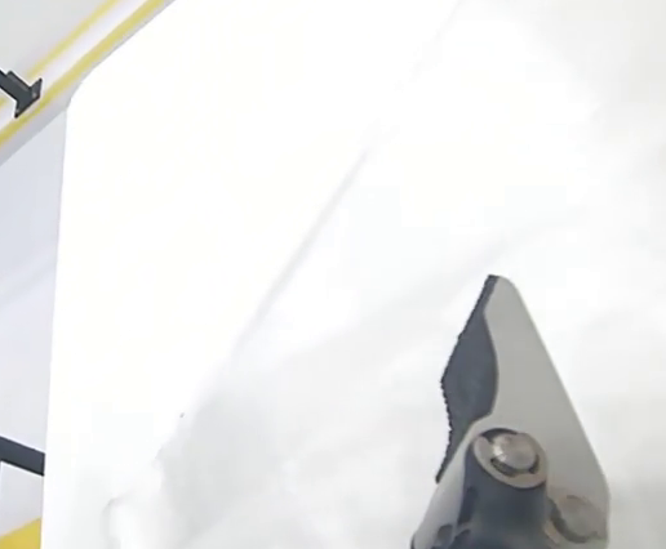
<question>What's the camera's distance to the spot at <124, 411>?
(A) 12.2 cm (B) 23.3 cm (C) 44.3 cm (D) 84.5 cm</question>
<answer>(B) 23.3 cm</answer>
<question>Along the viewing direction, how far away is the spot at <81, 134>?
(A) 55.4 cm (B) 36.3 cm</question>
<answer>(B) 36.3 cm</answer>
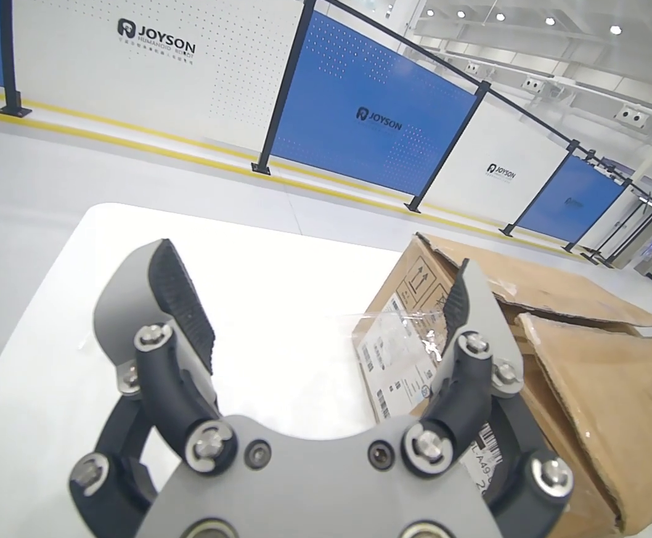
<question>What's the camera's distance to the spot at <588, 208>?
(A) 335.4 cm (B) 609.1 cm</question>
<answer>(A) 335.4 cm</answer>
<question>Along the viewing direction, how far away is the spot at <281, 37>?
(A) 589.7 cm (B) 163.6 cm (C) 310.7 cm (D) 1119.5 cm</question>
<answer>(B) 163.6 cm</answer>
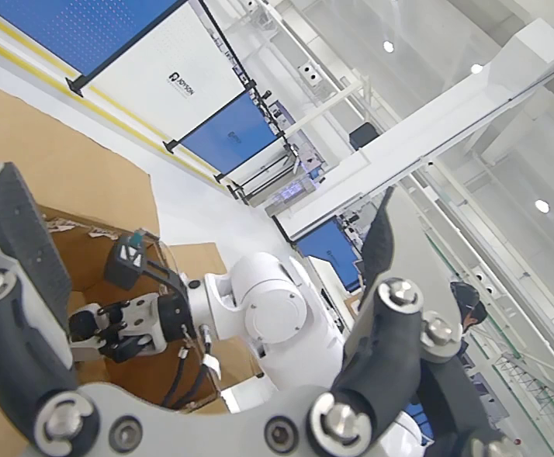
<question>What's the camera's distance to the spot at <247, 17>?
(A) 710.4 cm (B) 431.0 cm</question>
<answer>(A) 710.4 cm</answer>
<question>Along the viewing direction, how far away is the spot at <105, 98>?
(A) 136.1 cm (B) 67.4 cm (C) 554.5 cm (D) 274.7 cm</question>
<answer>(D) 274.7 cm</answer>
